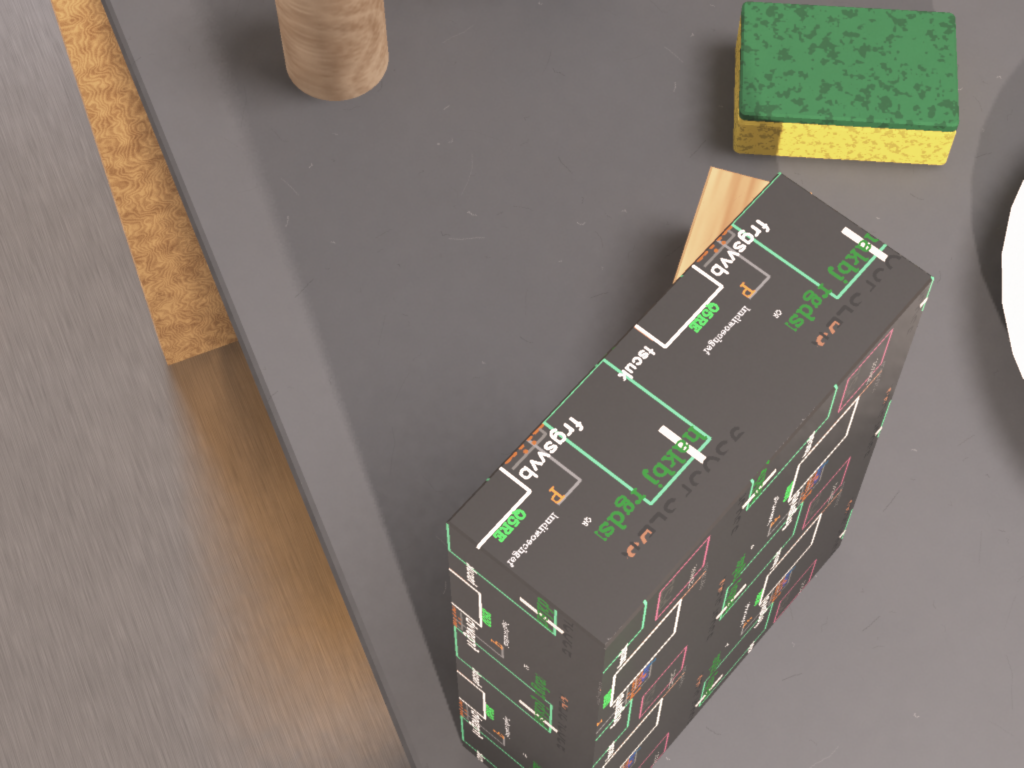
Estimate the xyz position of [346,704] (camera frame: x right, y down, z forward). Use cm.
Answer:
(-12.6, 24.4, 157.0)

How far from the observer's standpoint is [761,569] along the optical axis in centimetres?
69.2

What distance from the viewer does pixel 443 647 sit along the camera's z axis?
0.785 metres

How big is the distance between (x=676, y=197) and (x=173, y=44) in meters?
0.235

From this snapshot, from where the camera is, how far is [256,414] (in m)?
1.685

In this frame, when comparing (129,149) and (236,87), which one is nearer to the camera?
(236,87)

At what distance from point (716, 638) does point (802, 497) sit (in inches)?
2.55

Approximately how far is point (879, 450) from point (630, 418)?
251mm

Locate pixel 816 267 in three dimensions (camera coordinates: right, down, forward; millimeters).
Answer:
(92, -35, 623)

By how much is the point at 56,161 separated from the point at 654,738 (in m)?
1.205

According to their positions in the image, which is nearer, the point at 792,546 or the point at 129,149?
the point at 792,546

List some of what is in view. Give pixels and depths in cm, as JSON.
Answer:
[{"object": "sponge", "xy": [845, 83], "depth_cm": 86.8}]

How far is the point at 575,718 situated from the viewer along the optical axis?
63.6 cm

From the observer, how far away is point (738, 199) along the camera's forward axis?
82.1cm

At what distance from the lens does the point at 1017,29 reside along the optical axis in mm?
920

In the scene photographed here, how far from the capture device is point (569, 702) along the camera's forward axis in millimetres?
628

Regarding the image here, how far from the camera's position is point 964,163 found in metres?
0.887

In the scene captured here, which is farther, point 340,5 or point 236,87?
point 236,87
